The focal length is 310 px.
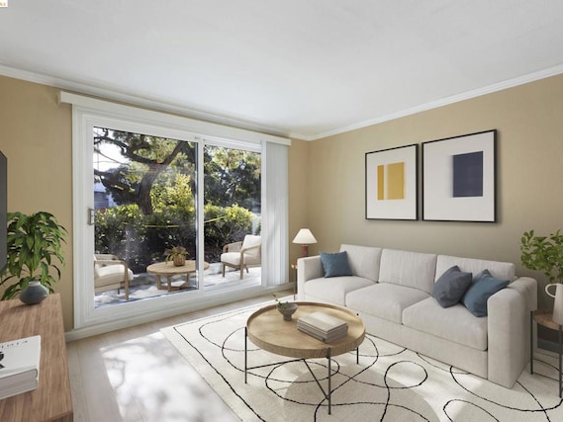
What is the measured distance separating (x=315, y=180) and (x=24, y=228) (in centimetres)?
382

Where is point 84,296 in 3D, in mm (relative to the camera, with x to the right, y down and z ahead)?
(-2051, 899, 3302)

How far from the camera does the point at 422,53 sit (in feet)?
8.31

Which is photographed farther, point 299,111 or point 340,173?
point 340,173

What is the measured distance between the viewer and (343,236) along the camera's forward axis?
4.71m

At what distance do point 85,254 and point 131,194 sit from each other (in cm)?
81

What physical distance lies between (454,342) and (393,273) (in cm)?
115

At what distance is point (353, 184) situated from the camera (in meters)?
4.55

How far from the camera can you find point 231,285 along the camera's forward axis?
456 centimetres

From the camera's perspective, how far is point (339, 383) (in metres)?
2.31

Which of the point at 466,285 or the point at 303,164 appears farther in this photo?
the point at 303,164

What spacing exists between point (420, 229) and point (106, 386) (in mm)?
3498

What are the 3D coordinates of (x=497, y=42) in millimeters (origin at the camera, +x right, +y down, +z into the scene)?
(1657, -1298, 2328)

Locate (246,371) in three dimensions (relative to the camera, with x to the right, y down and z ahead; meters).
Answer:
(-0.27, 1.29, 2.50)

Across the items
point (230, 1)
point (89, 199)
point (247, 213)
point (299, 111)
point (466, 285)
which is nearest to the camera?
point (230, 1)

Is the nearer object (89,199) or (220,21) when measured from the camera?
(220,21)

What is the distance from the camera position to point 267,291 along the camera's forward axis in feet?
15.7

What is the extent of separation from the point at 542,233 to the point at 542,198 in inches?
13.1

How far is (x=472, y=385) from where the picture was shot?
223cm

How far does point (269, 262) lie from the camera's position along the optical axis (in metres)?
4.78

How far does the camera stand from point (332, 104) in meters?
3.71

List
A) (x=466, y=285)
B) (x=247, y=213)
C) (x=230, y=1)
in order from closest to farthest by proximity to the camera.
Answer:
1. (x=230, y=1)
2. (x=466, y=285)
3. (x=247, y=213)

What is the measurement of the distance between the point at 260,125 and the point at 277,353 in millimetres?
3425
